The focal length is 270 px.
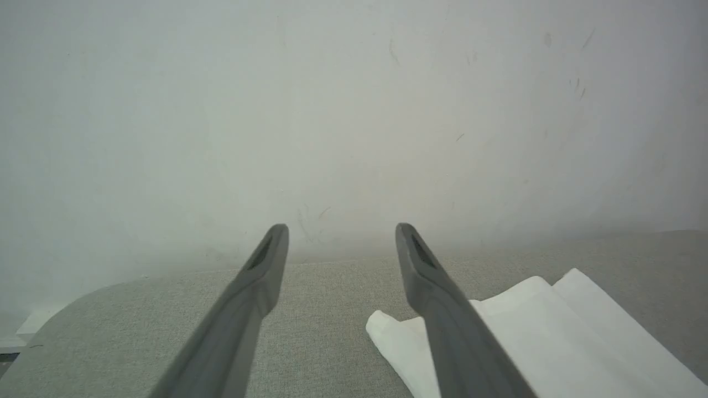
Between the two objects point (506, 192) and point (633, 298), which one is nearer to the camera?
point (633, 298)

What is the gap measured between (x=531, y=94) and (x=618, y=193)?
1.158ft

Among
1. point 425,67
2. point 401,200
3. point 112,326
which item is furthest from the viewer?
point 401,200

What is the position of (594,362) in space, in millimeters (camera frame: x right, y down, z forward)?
(206, 145, 218)

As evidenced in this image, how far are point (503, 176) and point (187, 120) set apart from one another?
49.2 centimetres

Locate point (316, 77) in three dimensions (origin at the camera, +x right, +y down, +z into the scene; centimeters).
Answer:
(-4.5, -14.5, 34.2)

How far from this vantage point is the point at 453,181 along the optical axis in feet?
1.50

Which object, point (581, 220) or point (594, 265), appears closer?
point (594, 265)

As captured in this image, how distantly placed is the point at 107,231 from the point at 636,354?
684 millimetres

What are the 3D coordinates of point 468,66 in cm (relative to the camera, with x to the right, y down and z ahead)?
(15.5, -16.7, 35.9)

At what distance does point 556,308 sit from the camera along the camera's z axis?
10.27 inches

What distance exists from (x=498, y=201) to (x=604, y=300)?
0.25 m

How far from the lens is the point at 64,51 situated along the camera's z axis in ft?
0.94

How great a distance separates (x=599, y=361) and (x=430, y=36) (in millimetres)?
375

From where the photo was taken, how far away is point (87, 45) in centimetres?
28.9

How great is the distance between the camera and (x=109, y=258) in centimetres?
45.4

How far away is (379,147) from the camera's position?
15.89 inches

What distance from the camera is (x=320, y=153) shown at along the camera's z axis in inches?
15.61

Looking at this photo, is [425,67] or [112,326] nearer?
[112,326]

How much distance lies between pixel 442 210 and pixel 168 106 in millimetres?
446

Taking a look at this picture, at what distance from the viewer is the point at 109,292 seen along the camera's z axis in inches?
12.16

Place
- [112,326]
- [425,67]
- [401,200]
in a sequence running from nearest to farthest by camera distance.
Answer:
[112,326] → [425,67] → [401,200]

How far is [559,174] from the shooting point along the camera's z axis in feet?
1.58
